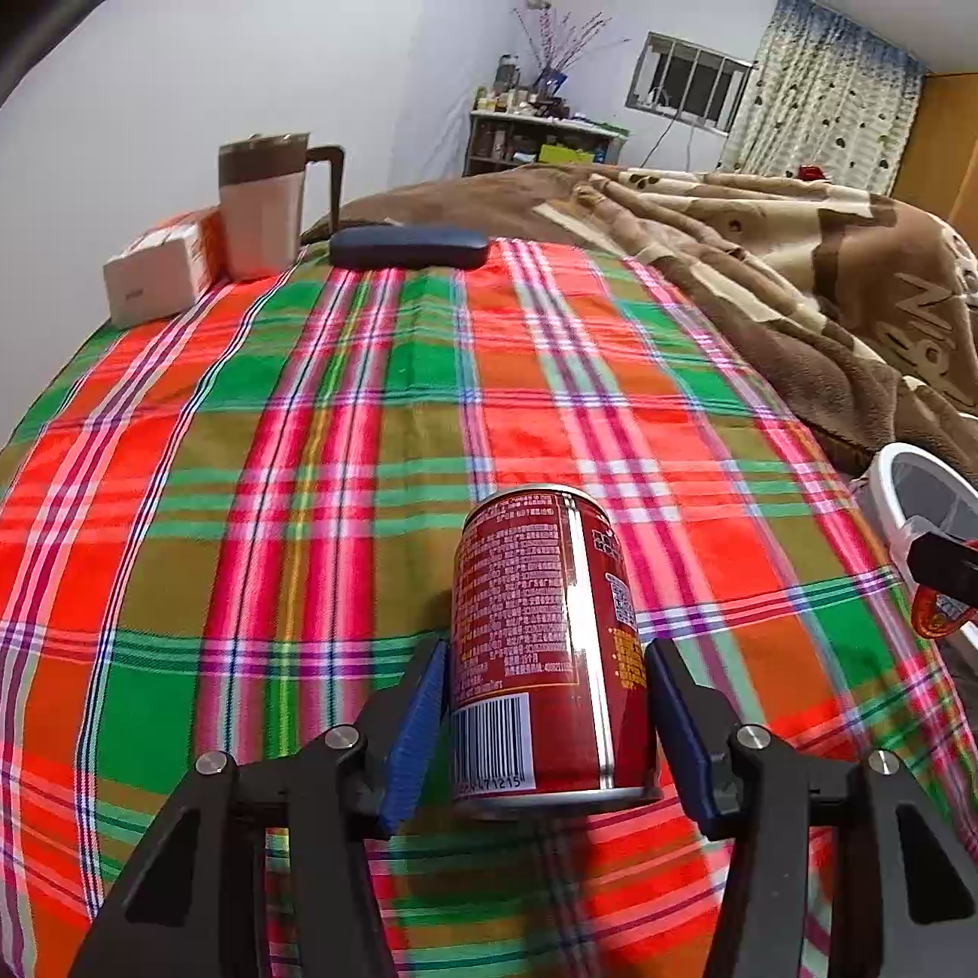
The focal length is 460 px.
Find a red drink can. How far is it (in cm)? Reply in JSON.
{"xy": [553, 731], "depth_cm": 8.6}
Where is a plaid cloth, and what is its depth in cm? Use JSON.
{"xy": [206, 545], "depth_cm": 14.9}
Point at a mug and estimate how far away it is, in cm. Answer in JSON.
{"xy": [264, 181], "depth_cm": 24.7}
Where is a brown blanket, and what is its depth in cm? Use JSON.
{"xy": [862, 307], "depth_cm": 71.5}
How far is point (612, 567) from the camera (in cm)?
11.8
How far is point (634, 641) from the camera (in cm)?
11.0
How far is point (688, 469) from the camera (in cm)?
23.6
